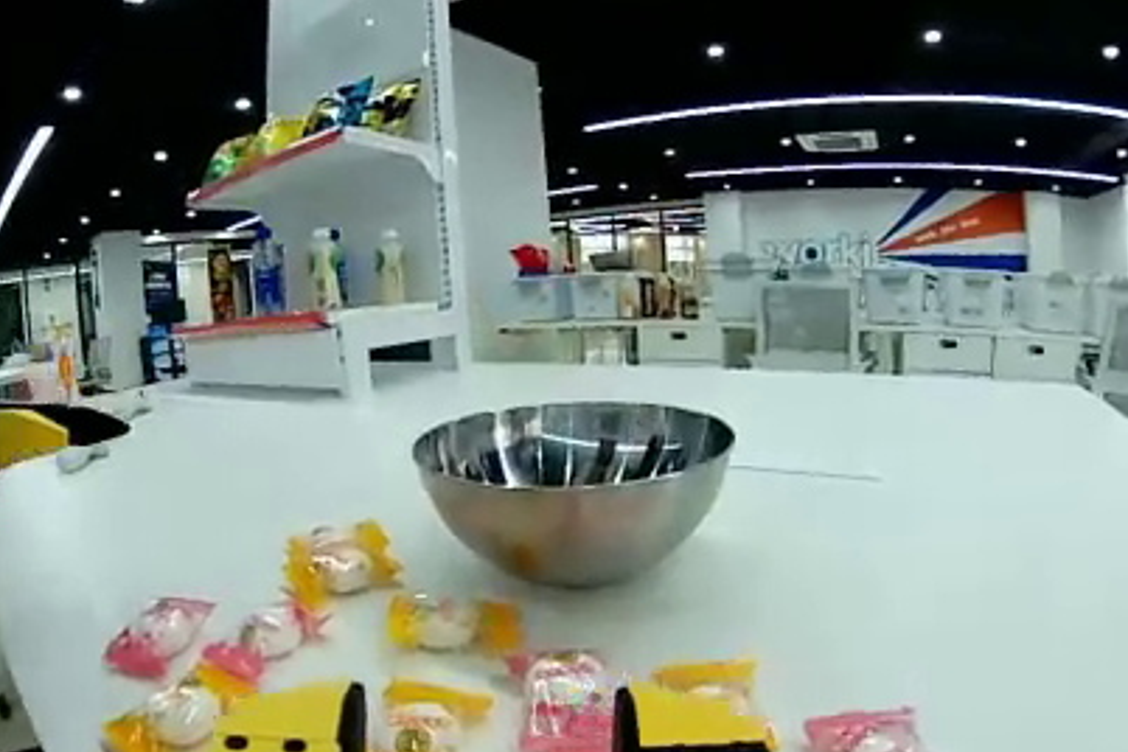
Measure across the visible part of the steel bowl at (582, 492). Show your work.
Physical size ≈ 15.7 cm
Edge pixels: (427, 493), (716, 493)
Apparent size = 716 − 427 = 289 px
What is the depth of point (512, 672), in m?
0.265
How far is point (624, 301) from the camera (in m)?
2.665
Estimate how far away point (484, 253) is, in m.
3.180
